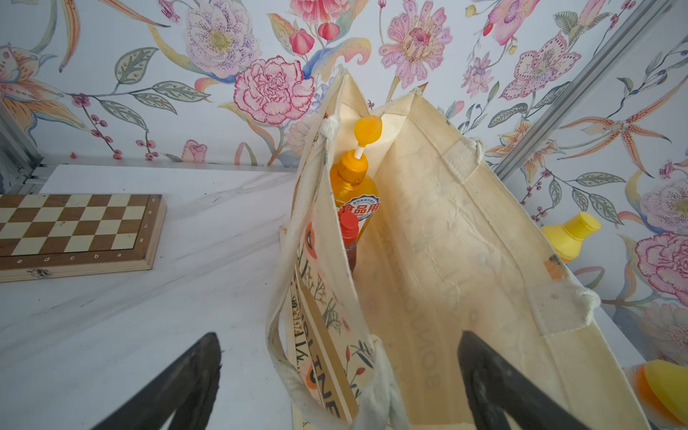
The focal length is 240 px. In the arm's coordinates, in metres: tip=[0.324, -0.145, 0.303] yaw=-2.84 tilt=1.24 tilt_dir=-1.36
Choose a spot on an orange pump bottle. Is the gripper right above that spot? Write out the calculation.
Orange pump bottle: at (354, 189)
Where the gripper would land: (280, 419)
Error right in the image ~ 0.039 m
Error up in the image ~ 0.185 m
Image right, in the arm's axes = (cos(yaw), sin(yaw)) = (cos(-2.84), sin(-2.84)) = (-0.955, -0.297)
Image up, in the arm's axes = (-sin(yaw), cos(yaw)) = (0.297, -0.955)
Move = error right * image right + error up * image up = 0.039 * (-0.955, -0.297) + 0.185 * (0.297, -0.955) = (0.018, -0.188) m
New position = tip + move = (0.324, -0.145) + (0.018, -0.188) = (0.342, -0.333) m
Distance to move = sqrt(0.018**2 + (-0.188)**2) = 0.189 m
Lined up (within 0.02 m)? 0.189 >= 0.02, so no
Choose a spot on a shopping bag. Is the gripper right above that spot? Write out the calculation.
Shopping bag: at (459, 266)
Where the gripper would land: (280, 419)
Error right in the image ~ 0.151 m
Error up in the image ~ 0.105 m
Image right, in the arm's axes = (cos(yaw), sin(yaw)) = (cos(-2.84), sin(-2.84)) = (-0.955, -0.297)
Image up, in the arm's axes = (-sin(yaw), cos(yaw)) = (0.297, -0.955)
Move = error right * image right + error up * image up = 0.151 * (-0.955, -0.297) + 0.105 * (0.297, -0.955) = (-0.113, -0.145) m
New position = tip + move = (0.324, -0.145) + (-0.113, -0.145) = (0.211, -0.290) m
Distance to move = sqrt((-0.113)**2 + (-0.145)**2) = 0.184 m
Lined up (within 0.02 m)? 0.184 >= 0.02, so no
